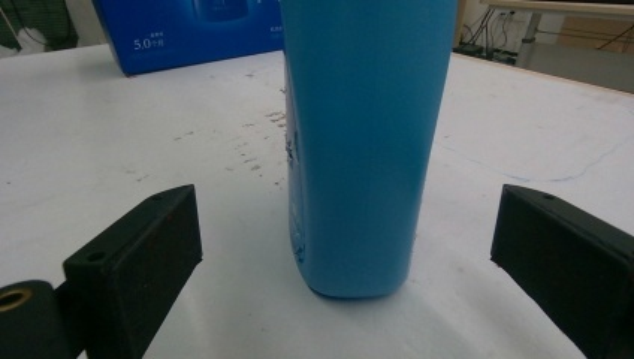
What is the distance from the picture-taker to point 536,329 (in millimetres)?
112

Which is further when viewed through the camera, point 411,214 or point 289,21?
point 411,214

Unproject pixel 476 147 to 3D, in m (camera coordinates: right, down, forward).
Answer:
(0.107, -0.021, 0.217)

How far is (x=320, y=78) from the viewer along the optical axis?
0.079 metres

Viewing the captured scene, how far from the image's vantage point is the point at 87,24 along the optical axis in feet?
8.465

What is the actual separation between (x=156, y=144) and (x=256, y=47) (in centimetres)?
25.6

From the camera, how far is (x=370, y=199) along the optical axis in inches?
3.66

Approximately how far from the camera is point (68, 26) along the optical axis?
264.9 cm

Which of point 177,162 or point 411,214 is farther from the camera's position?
point 177,162

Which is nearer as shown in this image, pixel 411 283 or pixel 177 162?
pixel 411 283

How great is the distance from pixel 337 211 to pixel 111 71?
417mm

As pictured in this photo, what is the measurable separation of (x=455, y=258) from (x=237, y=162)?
0.137 m

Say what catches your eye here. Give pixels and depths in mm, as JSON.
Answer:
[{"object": "bottle", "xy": [367, 141], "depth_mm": 84}]

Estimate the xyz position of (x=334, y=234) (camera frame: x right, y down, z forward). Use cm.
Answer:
(0.5, 1.7, 10.1)

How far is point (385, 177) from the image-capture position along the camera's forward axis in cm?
9.0

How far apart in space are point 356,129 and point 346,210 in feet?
0.082

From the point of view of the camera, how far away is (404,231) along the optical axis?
104 millimetres

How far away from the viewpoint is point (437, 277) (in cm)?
13.1
